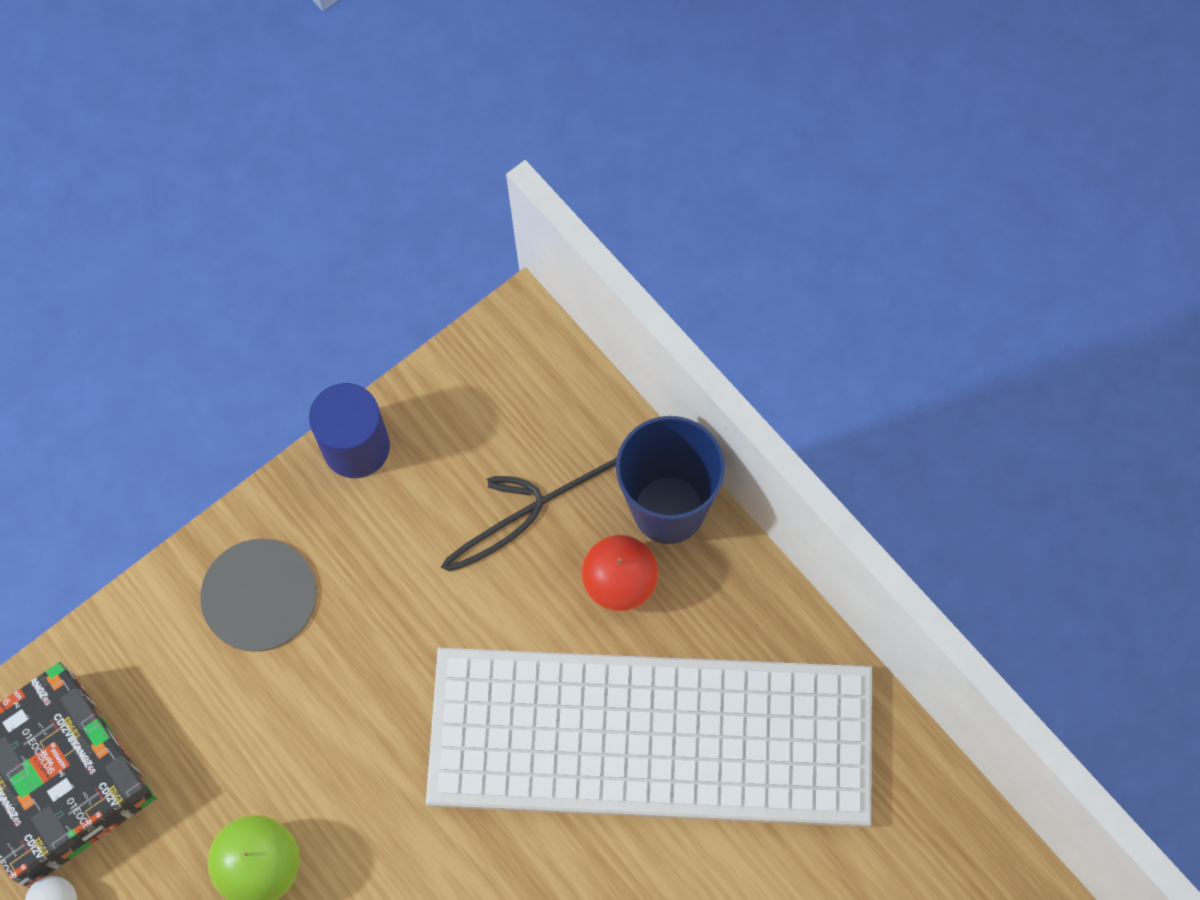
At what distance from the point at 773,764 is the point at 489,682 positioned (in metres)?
0.241

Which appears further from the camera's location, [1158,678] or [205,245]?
[205,245]

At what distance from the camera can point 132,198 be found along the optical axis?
281.8 cm

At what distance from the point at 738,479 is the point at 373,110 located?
1315 mm

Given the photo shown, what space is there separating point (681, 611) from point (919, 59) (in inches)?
53.96

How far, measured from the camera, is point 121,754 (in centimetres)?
165.2

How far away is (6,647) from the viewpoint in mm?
2611

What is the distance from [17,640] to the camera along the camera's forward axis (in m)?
2.614

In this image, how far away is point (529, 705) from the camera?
1694 millimetres

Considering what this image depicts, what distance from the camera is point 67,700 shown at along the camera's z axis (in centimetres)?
166.5

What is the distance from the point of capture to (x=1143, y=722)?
255.0 cm

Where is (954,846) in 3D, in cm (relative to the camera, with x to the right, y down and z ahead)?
(28.5, 31.8, 166.2)

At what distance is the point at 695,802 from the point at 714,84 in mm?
1433

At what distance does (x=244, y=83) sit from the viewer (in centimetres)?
287.4

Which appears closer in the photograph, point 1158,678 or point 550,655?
point 550,655

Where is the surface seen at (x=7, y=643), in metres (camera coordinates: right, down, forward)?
(-0.748, 0.244, 2.613)

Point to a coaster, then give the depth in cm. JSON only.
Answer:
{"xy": [258, 595], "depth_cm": 174.0}

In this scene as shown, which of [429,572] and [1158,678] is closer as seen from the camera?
[429,572]
